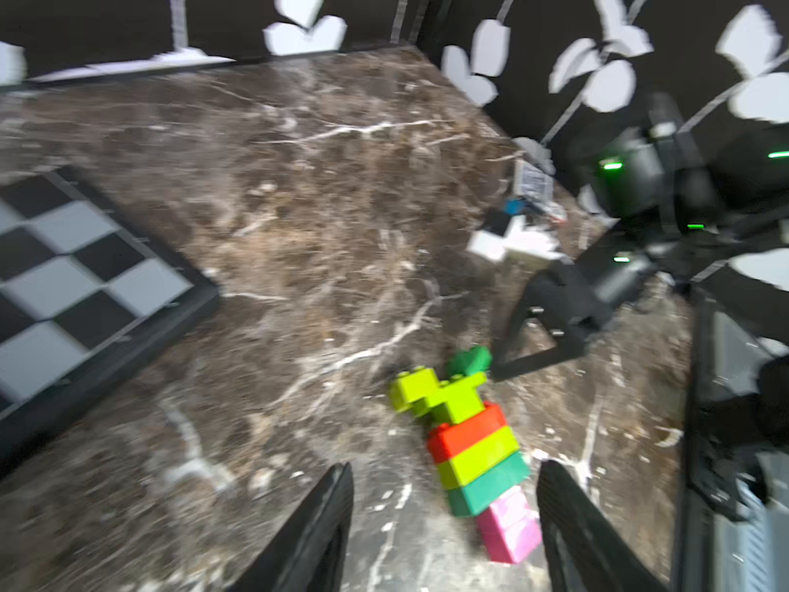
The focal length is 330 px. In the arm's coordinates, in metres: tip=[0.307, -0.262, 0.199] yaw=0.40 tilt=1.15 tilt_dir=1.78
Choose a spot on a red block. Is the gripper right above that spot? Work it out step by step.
Red block: at (474, 440)
Spot straight below the gripper: (333, 520)
Gap right in the image ~ 0.097 m
Gap up in the image ~ 0.051 m
Image right, in the arm's axes = (cos(yaw), sin(yaw)) = (cos(0.40), sin(0.40)) = (0.921, 0.389)
Image up, in the arm's axes = (-sin(yaw), cos(yaw)) = (-0.389, 0.921)
Move = gap right * image right + gap up * image up = 0.097 * (0.921, 0.389) + 0.051 * (-0.389, 0.921) = (0.069, 0.085) m
Target = tip + move = (0.307, -0.262) + (0.069, 0.085) = (0.376, -0.177) m
Length of the move = sqrt(0.069**2 + 0.085**2) = 0.109 m
Lined up (within 0.02 m)? 0.109 >= 0.02, so no
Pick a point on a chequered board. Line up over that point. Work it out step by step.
Chequered board: at (67, 286)
Spot straight below the gripper: (333, 520)
Gap right in the image ~ -0.190 m
Gap up in the image ~ 0.108 m
Image right, in the arm's axes = (cos(yaw), sin(yaw)) = (cos(0.40), sin(0.40)) = (0.921, 0.389)
Image up, in the arm's axes = (-sin(yaw), cos(yaw)) = (-0.389, 0.921)
Move = gap right * image right + gap up * image up = -0.190 * (0.921, 0.389) + 0.108 * (-0.389, 0.921) = (-0.217, 0.026) m
Target = tip + move = (0.307, -0.262) + (-0.217, 0.026) = (0.090, -0.236) m
Length of the move = sqrt((-0.217)**2 + 0.026**2) = 0.219 m
Already lined up (within 0.02 m)? 0.219 >= 0.02, so no
